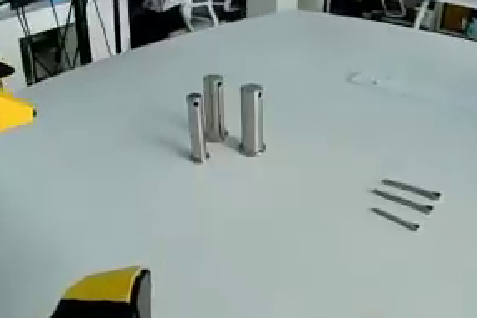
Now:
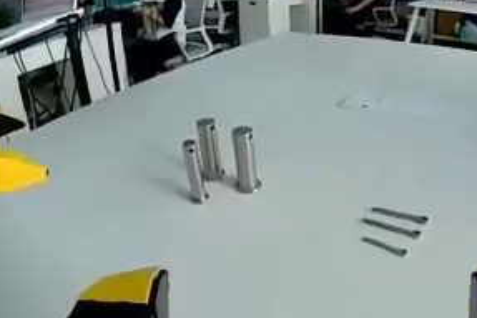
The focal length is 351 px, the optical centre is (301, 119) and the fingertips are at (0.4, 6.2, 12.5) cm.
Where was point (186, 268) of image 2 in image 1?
[183, 232]
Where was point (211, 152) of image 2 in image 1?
[216, 110]
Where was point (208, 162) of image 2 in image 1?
[212, 121]
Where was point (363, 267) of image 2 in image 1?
[372, 240]
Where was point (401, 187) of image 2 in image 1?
[411, 165]
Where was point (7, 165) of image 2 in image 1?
out of view
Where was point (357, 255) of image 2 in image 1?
[366, 226]
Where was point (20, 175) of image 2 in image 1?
[4, 115]
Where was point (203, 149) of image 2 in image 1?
[208, 106]
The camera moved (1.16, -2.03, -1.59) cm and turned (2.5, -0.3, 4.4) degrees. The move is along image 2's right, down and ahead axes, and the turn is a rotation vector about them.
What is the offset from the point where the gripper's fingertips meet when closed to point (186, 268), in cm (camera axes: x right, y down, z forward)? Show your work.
Same point in image 1: (183, 232)
Lens distortion: too large to triangulate
Depth ≈ 24.5 cm
Right of the camera ≈ -8.9 cm
Down from the camera ≈ 11.6 cm
From the fingertips = (right, down, depth) − fingertips = (-8.9, 11.6, 24.5) − (0.4, 6.2, 12.5) = (-9.3, 5.4, 12.0) cm
Between the fingers? no
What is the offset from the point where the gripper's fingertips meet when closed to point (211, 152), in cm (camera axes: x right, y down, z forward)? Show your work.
Same point in image 1: (216, 110)
Lens distortion: small
With the camera's turn undone = (216, 110) rotated by (-2.5, 0.3, -4.4) degrees = (218, 132)
Parallax in y = 132 − 152 = -20 px
Pixels from centre = 132 − 119 = 13 px
Depth = (focal length × move down − pixels from centre × move ahead) ÷ parallax = (351 × (-2.03) − 13 × (-1.59)) ÷ (-20) = (-712.53 − (-20.67)) ÷ (-20) = -691.86 ÷ (-20) = 34.6 cm
Right of the camera = (x − centre x) × depth ÷ focal length = (211 − 301) × 34.6 ÷ 351 = -8.9 cm
Down from the camera = (y − centre y) × depth ÷ focal length = (152 − 119) × 34.6 ÷ 351 = 3.3 cm
From the fingertips = (right, down, depth) − fingertips = (-8.9, 3.3, 34.6) − (0.4, 6.2, 12.5) = (-9.3, -2.9, 22.1) cm
Between the fingers? no
